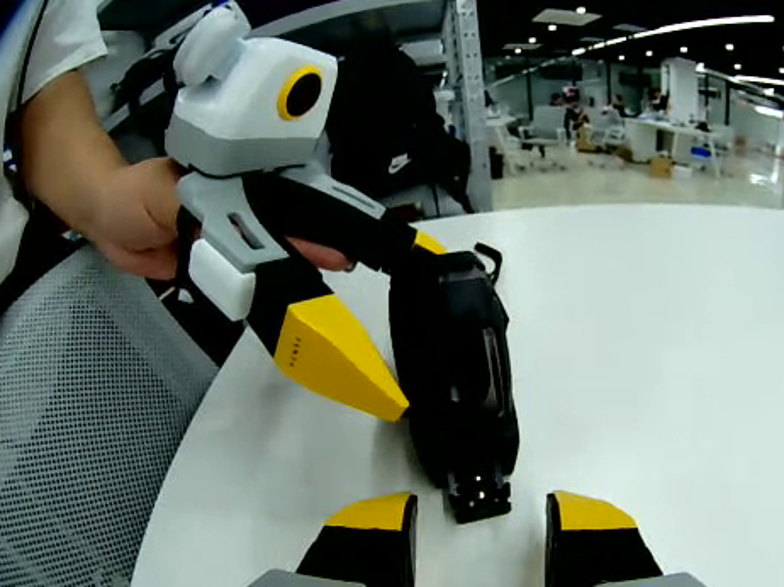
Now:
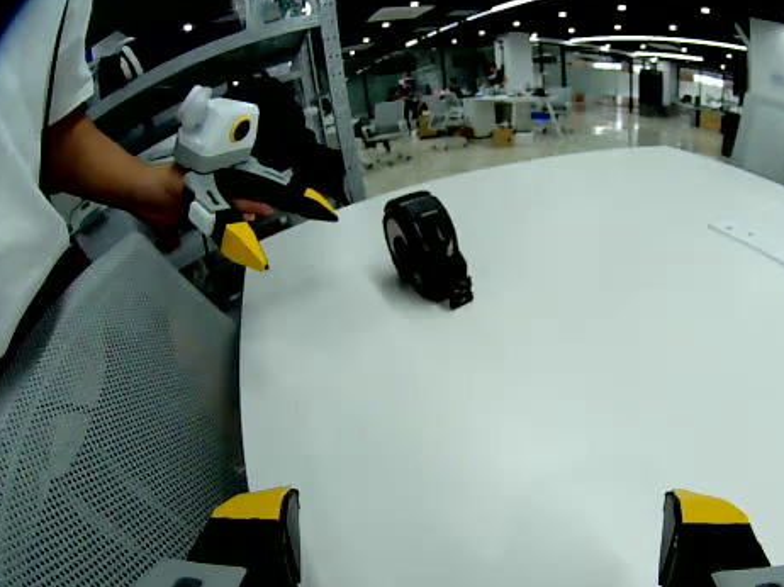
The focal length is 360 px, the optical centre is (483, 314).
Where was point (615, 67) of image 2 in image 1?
[776, 114]
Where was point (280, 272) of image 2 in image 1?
hidden
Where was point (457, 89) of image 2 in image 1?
[621, 107]
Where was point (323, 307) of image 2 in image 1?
[302, 398]
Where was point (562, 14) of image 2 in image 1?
[729, 46]
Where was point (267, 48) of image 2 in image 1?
[402, 21]
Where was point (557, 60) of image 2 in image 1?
[722, 96]
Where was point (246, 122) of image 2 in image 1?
moved
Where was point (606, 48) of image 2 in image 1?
[770, 92]
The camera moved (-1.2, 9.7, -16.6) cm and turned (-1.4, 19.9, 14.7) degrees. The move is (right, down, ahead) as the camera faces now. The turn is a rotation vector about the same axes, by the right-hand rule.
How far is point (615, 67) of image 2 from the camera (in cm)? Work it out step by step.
Same point in image 1: (776, 114)
Lens distortion: too large to triangulate
Estimated depth ≈ 470.4 cm
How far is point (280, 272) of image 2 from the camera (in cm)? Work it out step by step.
Same point in image 1: hidden, so can't triangulate
Estimated depth ≈ 41.9 cm
